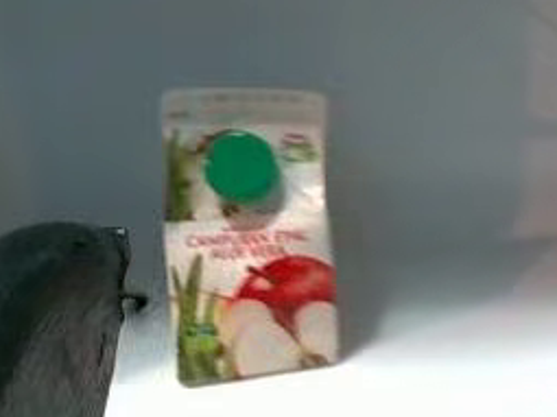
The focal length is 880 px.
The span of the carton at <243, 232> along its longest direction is 0.120 m.
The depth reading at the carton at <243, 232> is 0.358 m.
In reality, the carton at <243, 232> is 0.069 m wide.
